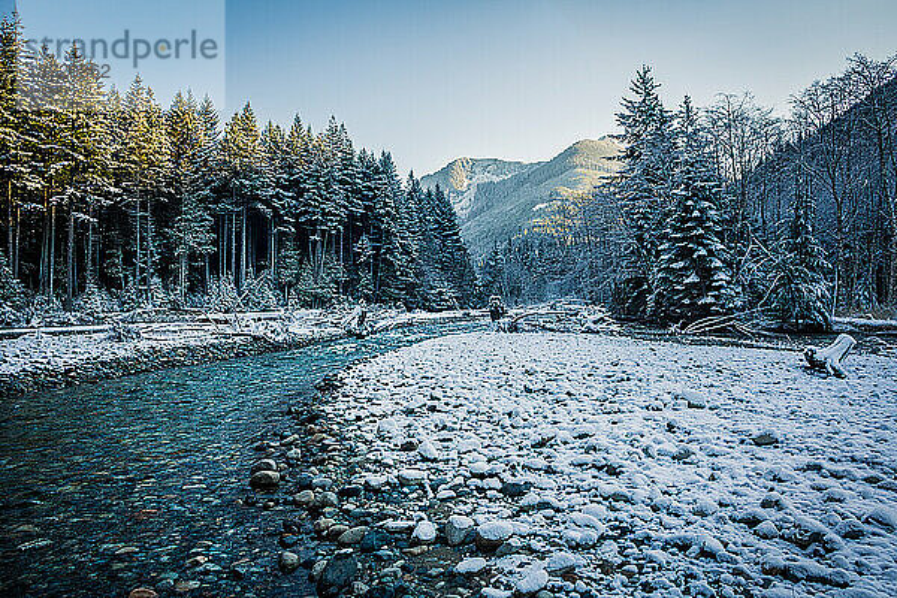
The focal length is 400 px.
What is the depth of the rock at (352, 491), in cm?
433.2
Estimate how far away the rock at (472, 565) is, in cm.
300.0
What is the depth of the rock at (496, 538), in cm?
330.3
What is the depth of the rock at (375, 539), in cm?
344.9
